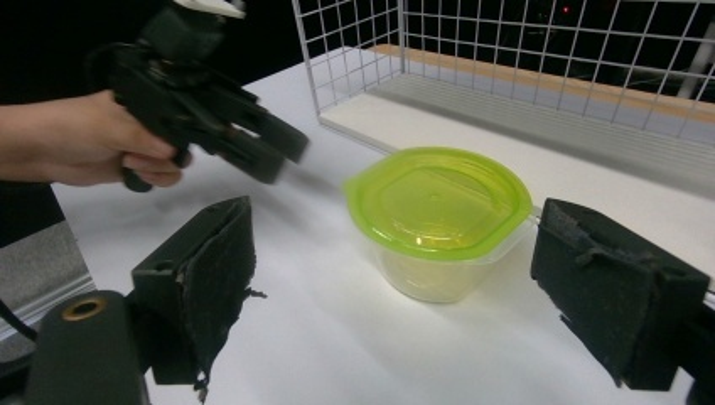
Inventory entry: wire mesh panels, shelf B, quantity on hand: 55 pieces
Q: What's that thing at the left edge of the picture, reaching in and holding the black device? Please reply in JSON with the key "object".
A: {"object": "a person's hand"}
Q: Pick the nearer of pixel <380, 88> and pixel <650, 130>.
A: Pixel <650, 130>
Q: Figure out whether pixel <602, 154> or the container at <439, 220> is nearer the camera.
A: The container at <439, 220>
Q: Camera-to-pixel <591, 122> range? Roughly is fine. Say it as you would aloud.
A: Thirty-five centimetres
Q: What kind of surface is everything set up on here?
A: A smooth white tabletop
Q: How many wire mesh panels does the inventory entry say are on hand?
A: 55 pieces
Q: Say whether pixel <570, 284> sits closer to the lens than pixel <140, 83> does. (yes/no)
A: Yes
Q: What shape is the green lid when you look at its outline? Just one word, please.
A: Round
